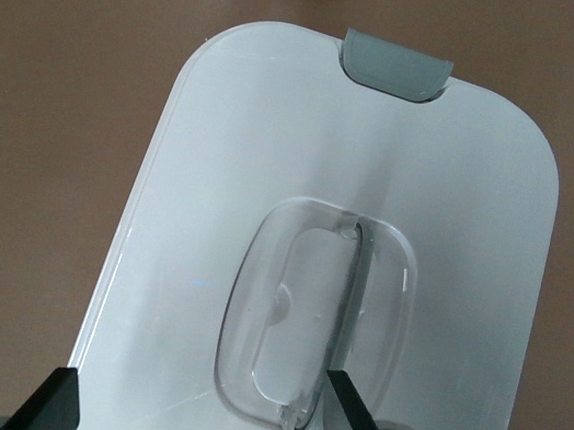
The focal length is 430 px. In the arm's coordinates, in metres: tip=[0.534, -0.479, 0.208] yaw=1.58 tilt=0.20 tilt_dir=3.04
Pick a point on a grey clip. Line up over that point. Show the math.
Grey clip: pixel (397, 70)
Spot straight below the gripper: (208, 348)
Gap right in the image ~ 0.116 m
Gap up in the image ~ 0.159 m
Image right, in the arm's axes = (cos(yaw), sin(yaw)) = (cos(1.58), sin(1.58)) = (-0.009, 1.000)
Image up, in the arm's axes = (-sin(yaw), cos(yaw)) = (-1.000, -0.009)
Move = gap right * image right + gap up * image up = 0.116 * (-0.009, 1.000) + 0.159 * (-1.000, -0.009) = (-0.160, 0.115) m
Goal = tip + move = (0.534, -0.479) + (-0.160, 0.115) = (0.374, -0.364) m
Length of the move = sqrt((-0.160)**2 + 0.115**2) = 0.197 m
Lined up already (within 0.02 m)? 0.197 >= 0.02, so no
